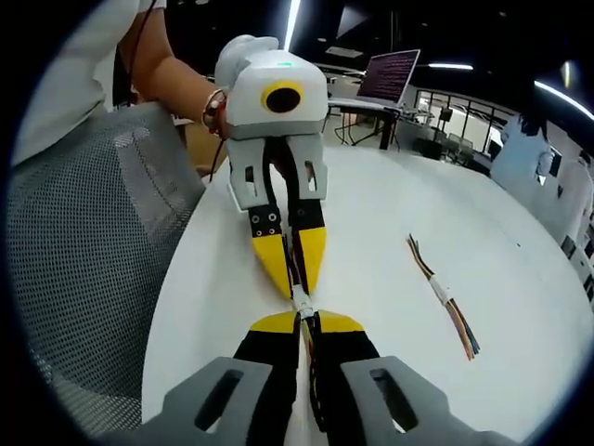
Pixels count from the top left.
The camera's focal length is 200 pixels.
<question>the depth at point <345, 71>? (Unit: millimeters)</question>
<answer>4040</answer>
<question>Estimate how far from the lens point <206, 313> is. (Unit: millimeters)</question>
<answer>129</answer>
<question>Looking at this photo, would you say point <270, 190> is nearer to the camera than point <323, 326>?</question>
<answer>no</answer>
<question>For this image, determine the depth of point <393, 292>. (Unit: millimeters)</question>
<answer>156</answer>
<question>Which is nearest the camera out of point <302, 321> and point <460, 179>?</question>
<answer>point <302, 321></answer>
